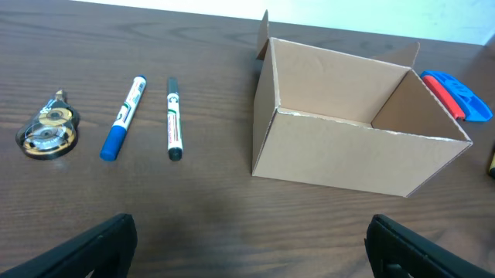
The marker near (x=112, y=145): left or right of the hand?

left

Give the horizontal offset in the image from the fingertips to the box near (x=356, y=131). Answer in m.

right 0.096 metres

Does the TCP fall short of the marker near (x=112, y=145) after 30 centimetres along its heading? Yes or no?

no

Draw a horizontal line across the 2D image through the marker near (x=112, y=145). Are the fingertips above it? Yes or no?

no

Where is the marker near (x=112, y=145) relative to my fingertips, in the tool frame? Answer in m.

left 0.139 metres, then down 0.045 metres, then forward 0.155 metres

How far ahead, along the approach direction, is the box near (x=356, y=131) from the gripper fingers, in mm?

132 millimetres

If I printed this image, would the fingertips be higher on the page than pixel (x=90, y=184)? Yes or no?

no

